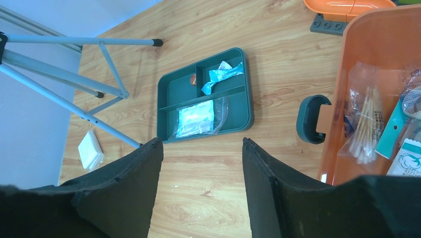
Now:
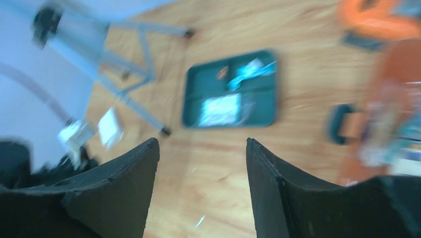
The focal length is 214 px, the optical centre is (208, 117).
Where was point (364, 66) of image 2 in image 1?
[338, 51]
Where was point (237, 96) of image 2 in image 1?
[211, 101]
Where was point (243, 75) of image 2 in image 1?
[216, 77]
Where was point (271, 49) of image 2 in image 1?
[241, 46]
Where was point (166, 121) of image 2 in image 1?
[143, 137]
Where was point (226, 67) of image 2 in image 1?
[198, 71]
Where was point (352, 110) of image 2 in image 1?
[325, 101]
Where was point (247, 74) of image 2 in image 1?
[220, 76]
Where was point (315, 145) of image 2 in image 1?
[298, 144]
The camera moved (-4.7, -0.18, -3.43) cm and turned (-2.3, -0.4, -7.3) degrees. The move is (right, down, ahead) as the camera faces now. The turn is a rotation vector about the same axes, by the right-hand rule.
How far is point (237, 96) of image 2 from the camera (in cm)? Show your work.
In image 1: (211, 101)
Lens distortion: small
With the camera's turn undone = (211, 101) rotated by (2.3, 0.4, 7.3) degrees = (215, 93)
Parallax in x = 215 − 237 = -22 px
Pixels from centre = 215 − 208 = 7 px
Depth = (focal length × move right − pixels from centre × move ahead) ÷ parallax = (214 × (-4.7) − 7 × (-3.43)) ÷ (-22) = (-1005.8 − (-24.01)) ÷ (-22) = -981.79 ÷ (-22) = 44.6 cm
